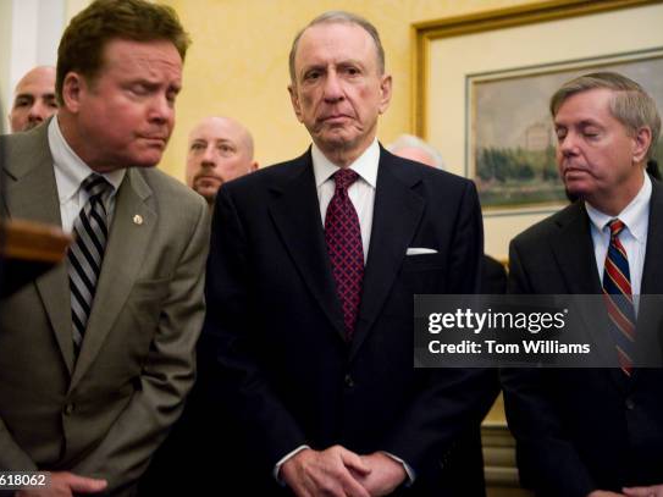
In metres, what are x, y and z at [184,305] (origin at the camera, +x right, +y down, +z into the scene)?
(-0.44, 0.17, 2.44)

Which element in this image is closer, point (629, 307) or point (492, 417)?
point (629, 307)

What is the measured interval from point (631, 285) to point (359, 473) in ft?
3.42

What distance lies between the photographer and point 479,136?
3.69 m

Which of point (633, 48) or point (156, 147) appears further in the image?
point (633, 48)

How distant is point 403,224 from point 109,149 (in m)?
0.87

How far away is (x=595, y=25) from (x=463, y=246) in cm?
157

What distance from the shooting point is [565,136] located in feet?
8.87

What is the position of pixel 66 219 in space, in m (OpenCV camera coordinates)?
(-0.75, -0.08, 2.32)

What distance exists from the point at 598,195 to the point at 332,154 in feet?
2.88

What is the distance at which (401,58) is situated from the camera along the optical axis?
397 centimetres

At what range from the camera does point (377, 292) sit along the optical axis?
2320 millimetres

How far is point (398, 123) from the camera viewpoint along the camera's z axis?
3.98m

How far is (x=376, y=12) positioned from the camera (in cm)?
404

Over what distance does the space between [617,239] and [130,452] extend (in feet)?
5.30

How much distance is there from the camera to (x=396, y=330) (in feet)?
7.69

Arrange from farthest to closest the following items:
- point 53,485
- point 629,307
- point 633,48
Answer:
point 633,48 > point 629,307 > point 53,485

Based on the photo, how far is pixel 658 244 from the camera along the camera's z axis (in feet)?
8.15

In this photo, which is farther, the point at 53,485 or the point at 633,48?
the point at 633,48

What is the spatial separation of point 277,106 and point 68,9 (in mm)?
1182

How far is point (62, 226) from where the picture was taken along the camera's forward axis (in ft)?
7.55

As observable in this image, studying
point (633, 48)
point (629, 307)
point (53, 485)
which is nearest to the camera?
point (53, 485)

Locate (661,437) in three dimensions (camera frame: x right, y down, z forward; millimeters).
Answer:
(969, 556, 2381)
